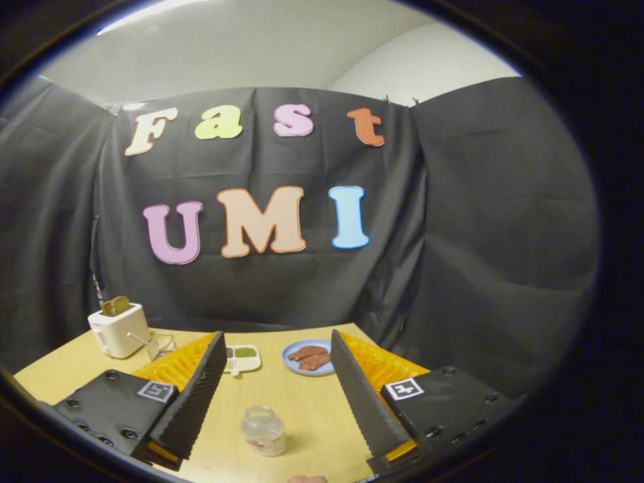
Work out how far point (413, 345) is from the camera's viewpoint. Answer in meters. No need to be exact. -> 0.92 meters
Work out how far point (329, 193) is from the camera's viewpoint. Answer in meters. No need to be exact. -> 0.90 meters
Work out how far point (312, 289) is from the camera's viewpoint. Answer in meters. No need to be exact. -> 0.88 meters
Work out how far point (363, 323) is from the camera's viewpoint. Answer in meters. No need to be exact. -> 0.92 meters
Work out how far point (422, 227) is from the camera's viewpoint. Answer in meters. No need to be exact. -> 0.95 meters
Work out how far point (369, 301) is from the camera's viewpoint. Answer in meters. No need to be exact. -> 0.92 meters
